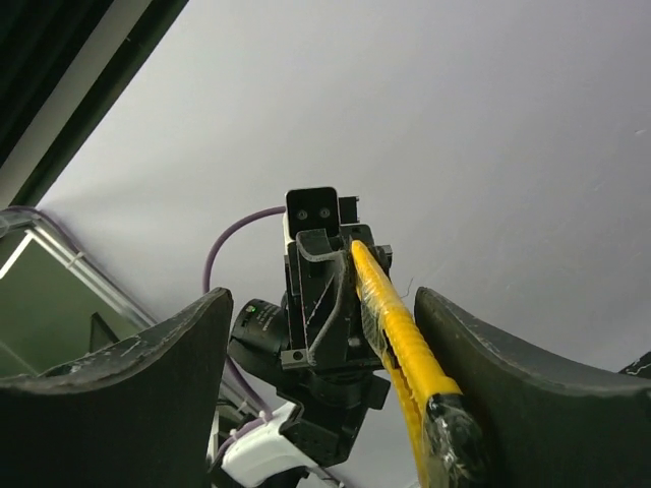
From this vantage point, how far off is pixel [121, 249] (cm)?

75.9 centimetres

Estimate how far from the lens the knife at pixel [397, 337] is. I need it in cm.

11.1 centimetres

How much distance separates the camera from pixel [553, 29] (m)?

0.577 metres

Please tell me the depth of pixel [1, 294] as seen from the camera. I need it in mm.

801 millimetres

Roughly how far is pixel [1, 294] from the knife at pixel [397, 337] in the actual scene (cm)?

97.5 centimetres

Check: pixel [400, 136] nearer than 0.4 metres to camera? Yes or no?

No

